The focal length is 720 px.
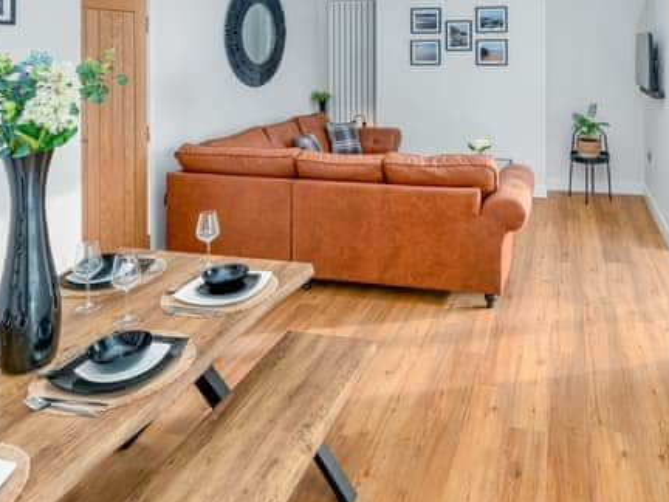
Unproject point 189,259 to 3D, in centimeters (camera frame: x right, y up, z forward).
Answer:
(-55, -3, 273)

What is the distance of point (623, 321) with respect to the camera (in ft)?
14.1

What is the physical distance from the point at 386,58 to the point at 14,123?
7359mm

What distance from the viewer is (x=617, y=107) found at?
27.4 feet

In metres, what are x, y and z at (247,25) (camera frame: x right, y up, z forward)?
(-0.86, 2.20, 7.13)

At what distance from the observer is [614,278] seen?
518 centimetres

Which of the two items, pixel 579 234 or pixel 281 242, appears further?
pixel 579 234

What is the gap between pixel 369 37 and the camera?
8907mm

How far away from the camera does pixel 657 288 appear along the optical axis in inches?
193

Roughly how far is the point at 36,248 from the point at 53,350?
266mm

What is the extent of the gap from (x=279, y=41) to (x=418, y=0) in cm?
174

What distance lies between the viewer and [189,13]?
239 inches

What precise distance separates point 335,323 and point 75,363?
8.69 ft

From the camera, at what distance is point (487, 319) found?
4354mm

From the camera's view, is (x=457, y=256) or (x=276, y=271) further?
(x=457, y=256)

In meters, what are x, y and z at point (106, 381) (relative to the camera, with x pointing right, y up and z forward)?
(-0.53, -0.30, 1.66)

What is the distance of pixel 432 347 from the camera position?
3910 mm

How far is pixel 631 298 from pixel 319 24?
226 inches

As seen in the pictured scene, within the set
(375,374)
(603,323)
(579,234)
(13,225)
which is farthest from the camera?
(579,234)

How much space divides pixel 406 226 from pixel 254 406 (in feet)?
8.66

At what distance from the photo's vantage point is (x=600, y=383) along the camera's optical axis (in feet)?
11.3

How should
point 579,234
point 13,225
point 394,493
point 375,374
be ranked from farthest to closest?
point 579,234, point 375,374, point 394,493, point 13,225
